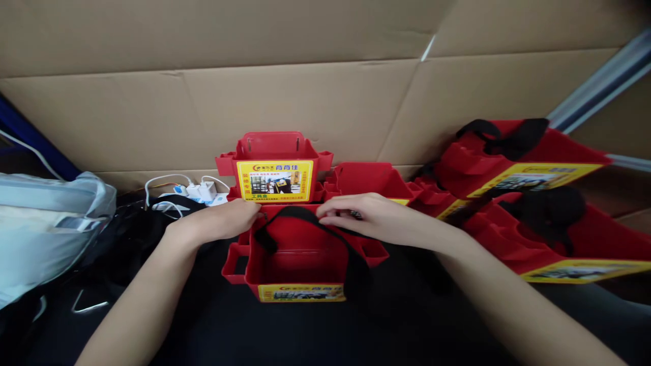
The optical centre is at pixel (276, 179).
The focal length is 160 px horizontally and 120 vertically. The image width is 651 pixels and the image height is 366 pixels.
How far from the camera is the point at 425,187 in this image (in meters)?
0.385

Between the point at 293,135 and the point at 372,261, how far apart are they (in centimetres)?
31.4

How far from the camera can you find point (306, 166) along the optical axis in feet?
0.896

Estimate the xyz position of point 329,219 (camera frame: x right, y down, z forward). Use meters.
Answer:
(0.066, 0.066, 0.203)

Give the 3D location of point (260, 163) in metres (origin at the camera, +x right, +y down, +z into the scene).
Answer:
(-0.025, -0.034, 0.268)

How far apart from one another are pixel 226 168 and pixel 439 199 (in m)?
0.450

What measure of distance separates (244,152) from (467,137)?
0.443 m

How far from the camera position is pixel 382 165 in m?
0.403

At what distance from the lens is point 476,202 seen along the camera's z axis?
1.147 ft

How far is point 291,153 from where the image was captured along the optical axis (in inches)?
14.38

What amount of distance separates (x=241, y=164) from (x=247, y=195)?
0.078 m

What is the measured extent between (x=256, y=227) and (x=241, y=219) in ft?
0.211

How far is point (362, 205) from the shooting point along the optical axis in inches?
6.85

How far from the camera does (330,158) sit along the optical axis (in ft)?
0.996

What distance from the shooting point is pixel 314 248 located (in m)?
0.309

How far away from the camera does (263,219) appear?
0.835 ft

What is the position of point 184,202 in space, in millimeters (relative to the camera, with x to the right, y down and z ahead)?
(-251, 83, 449)
